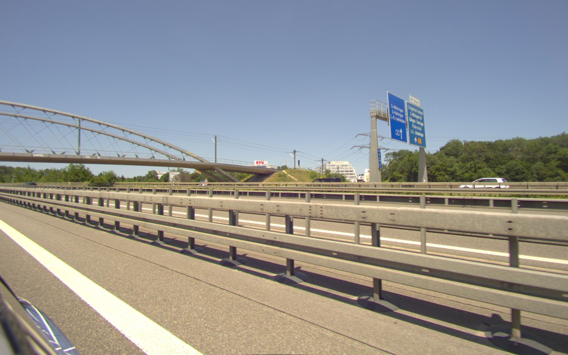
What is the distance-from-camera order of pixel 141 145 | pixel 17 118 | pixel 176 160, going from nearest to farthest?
1. pixel 17 118
2. pixel 141 145
3. pixel 176 160

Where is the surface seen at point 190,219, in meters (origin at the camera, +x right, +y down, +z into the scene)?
(-3.52, 1.67, 11.67)

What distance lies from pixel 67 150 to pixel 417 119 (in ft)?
184

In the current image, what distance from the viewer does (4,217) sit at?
13039 millimetres

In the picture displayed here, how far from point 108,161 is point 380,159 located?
5017 centimetres

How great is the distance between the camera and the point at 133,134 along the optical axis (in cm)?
5910

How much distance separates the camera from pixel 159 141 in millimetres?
62119

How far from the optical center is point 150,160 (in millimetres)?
60537

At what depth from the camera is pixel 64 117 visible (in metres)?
52.9

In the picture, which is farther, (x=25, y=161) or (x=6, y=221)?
(x=25, y=161)

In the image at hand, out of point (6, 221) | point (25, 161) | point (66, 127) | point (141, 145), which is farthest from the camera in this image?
point (141, 145)

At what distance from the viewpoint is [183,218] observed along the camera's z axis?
12.3 m

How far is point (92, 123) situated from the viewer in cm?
5508

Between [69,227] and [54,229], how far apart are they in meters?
0.50

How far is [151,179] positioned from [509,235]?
5869 centimetres

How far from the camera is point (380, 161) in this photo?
27.9 meters

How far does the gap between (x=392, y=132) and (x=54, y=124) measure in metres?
64.2

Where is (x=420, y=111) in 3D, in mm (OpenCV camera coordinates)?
(16988, -7673, 35622)

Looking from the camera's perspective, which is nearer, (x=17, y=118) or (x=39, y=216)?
(x=39, y=216)

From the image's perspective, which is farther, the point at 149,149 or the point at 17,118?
the point at 149,149

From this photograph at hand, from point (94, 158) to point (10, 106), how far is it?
554 inches

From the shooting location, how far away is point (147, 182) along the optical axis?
55.0 metres

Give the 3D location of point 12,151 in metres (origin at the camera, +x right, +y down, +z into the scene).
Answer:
(-42.56, -3.90, 47.08)
